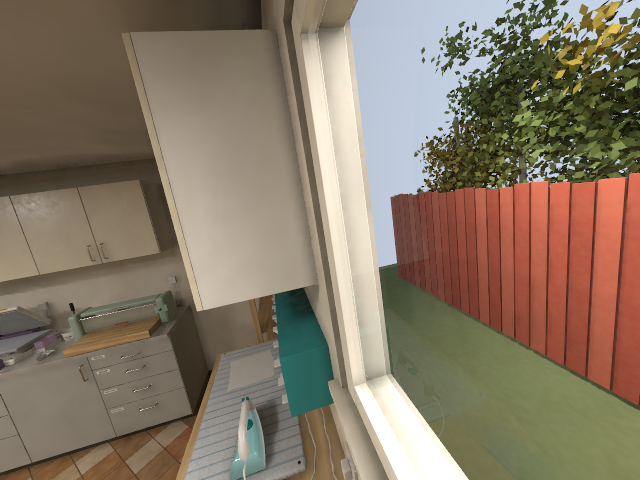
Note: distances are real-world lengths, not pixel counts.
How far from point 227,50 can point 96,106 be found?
1131 millimetres

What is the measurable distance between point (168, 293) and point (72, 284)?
0.948 metres

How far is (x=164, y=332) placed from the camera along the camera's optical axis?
1.960 metres

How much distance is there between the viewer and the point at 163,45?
50.8 cm

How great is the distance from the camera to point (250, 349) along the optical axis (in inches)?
58.87

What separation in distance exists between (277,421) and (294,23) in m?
1.275

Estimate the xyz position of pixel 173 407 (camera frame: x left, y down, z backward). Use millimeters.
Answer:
(1283, 1466, -2047)

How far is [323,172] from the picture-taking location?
17.42 inches

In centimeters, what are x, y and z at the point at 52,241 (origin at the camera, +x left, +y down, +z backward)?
(216.9, 1.2, -189.6)

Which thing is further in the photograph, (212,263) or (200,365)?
(200,365)

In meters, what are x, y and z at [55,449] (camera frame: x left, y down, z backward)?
(2.139, 1.694, -1.890)

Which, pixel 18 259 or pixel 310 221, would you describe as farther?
pixel 18 259

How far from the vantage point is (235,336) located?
2663mm

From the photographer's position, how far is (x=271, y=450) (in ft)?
2.819

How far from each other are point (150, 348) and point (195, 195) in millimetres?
2029

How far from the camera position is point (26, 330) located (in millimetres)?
2134

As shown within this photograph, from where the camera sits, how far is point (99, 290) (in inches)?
90.73

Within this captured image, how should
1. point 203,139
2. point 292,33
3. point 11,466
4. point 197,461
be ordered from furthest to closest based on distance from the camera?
1. point 11,466
2. point 197,461
3. point 203,139
4. point 292,33

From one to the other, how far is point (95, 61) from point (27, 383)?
2.425 m

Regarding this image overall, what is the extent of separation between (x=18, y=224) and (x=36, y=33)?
1946 millimetres

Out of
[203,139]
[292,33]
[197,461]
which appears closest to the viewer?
[292,33]

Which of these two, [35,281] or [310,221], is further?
[35,281]

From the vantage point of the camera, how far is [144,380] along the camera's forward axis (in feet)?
6.438
